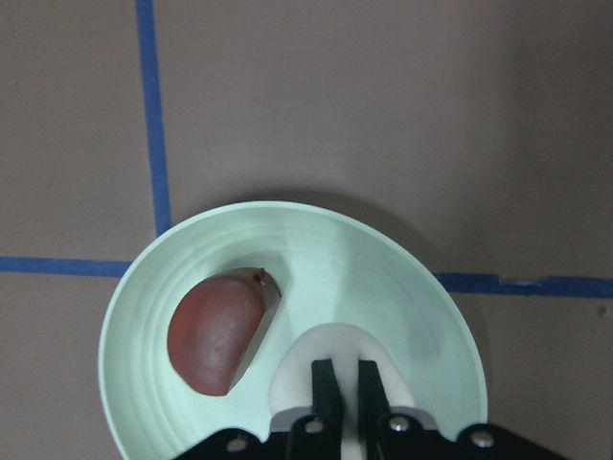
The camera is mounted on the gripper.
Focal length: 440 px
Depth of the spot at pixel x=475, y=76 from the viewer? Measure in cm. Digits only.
20.2
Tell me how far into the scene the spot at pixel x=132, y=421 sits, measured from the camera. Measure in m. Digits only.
0.247
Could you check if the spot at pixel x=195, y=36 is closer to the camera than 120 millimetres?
no
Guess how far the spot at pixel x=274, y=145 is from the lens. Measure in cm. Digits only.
22.6
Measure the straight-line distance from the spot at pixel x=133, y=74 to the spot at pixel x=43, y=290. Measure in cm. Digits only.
14.1
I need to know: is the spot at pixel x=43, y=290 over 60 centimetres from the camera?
no
